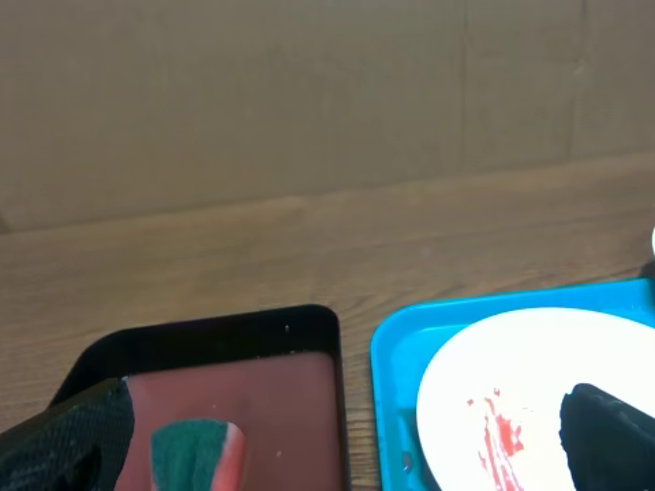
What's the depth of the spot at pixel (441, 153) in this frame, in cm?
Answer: Approx. 60.5 centimeters.
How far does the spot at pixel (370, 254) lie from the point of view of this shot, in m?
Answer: Approx. 0.465 meters.
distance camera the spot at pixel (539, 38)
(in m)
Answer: Approx. 0.533 meters.
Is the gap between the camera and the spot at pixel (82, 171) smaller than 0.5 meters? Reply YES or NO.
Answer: NO.
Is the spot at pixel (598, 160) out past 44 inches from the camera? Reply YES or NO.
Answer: NO.
